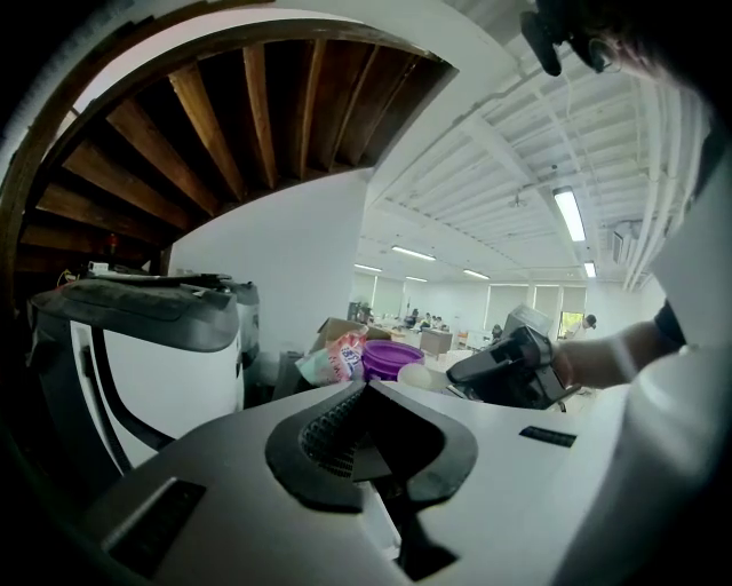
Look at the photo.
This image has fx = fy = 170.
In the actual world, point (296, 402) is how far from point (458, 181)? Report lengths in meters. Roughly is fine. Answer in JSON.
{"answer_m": 2.4}
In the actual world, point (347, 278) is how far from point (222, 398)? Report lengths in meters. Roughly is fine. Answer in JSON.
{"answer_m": 1.5}
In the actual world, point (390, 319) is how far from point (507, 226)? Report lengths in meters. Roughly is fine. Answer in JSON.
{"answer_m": 4.0}
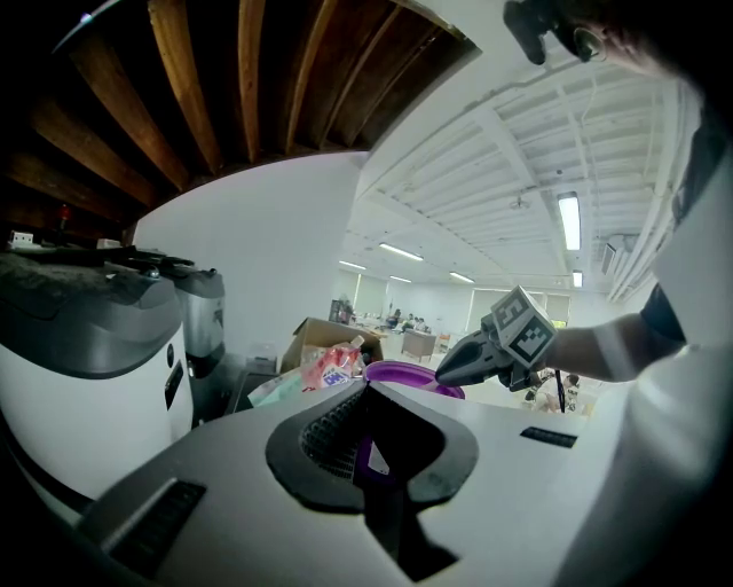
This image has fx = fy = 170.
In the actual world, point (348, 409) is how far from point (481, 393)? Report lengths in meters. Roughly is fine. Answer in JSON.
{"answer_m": 3.1}
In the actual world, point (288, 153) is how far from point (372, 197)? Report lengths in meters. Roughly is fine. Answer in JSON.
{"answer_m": 1.3}
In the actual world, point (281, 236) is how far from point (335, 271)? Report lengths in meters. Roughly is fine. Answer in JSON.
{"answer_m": 0.5}
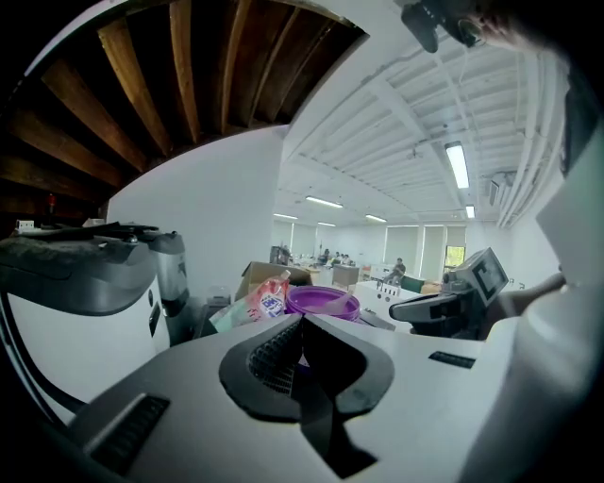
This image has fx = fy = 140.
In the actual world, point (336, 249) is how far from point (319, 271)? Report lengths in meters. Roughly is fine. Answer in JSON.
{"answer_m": 1.1}
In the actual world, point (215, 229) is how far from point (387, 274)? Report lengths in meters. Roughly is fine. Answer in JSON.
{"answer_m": 5.6}
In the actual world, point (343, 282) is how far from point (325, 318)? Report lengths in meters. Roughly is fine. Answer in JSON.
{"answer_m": 4.6}
